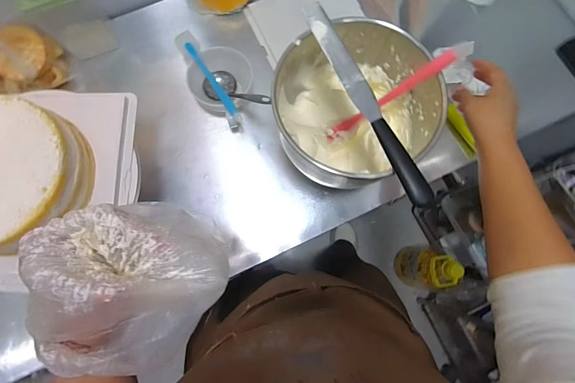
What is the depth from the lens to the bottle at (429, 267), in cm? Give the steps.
Edges: (395, 256), (459, 282)
Physical size parallel to the image plane ≈ 24.9 cm
Size in the image = √((459 − 395)² + (282 − 256)²) = 69 px
Focal length ≈ 330 px
Distance = focal length × physical size / size in the image = 330 × 24.9 / 69 = 119.1 cm
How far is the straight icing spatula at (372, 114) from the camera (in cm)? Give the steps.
Edges: (308, 5), (428, 206)
Physical size parallel to the image plane ≈ 30.4 cm
Size in the image = √((428 − 308)² + (206 − 5)²) = 234 px
Distance = focal length × physical size / size in the image = 330 × 30.4 / 234 = 42.9 cm
